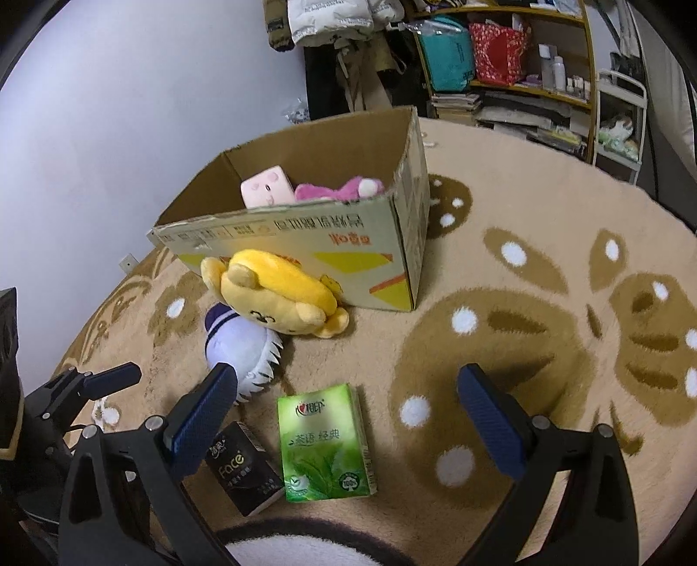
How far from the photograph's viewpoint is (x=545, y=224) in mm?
215

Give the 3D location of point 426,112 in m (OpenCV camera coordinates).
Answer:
(0.355, -0.787, 0.972)

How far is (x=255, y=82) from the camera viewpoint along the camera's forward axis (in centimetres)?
93.9

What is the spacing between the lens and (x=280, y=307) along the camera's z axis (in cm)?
17.8

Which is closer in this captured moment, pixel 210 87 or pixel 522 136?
pixel 522 136

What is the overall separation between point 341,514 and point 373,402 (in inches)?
3.38

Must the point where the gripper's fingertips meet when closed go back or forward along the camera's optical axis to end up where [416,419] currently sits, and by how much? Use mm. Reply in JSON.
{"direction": "forward", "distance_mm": 30}

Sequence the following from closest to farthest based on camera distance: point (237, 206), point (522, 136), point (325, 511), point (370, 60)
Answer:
point (325, 511) < point (237, 206) < point (522, 136) < point (370, 60)

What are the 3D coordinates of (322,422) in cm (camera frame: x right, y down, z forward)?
(-1.4, 8.2, 15.0)

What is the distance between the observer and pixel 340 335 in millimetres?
215

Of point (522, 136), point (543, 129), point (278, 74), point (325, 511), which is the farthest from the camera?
point (278, 74)

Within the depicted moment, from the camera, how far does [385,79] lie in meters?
0.898

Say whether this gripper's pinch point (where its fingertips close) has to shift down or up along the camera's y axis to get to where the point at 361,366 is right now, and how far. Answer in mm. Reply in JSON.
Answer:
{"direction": "down", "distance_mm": 21}

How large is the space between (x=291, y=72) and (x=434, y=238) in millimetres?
1323

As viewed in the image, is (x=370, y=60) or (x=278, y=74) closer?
(x=370, y=60)

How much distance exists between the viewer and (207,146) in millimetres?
989

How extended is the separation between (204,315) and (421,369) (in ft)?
0.787

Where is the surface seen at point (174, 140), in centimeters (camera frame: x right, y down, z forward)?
(-75.8, -65.8, 87.9)

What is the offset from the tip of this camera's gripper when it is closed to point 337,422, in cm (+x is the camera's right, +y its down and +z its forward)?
(-0.6, 4.4, 1.9)

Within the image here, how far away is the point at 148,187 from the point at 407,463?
1333 millimetres

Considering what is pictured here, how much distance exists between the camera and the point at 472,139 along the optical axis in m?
0.361

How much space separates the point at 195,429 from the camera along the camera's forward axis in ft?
0.230

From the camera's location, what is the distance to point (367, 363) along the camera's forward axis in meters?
0.196

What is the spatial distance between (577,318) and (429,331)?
0.127 meters

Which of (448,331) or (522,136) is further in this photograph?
(522,136)

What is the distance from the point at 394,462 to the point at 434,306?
0.120m

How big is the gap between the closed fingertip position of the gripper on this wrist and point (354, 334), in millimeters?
85
